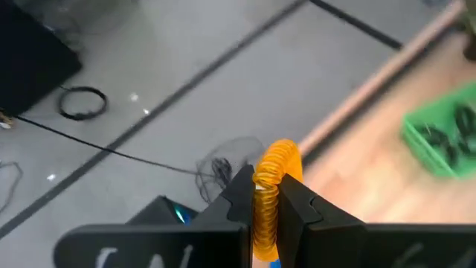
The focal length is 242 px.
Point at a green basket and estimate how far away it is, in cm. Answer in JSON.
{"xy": [440, 135], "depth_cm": 40.6}
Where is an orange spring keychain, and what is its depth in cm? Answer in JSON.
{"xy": [274, 178], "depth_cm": 8.7}
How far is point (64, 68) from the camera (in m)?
1.81
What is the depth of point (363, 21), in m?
1.63
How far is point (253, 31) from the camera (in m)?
1.78
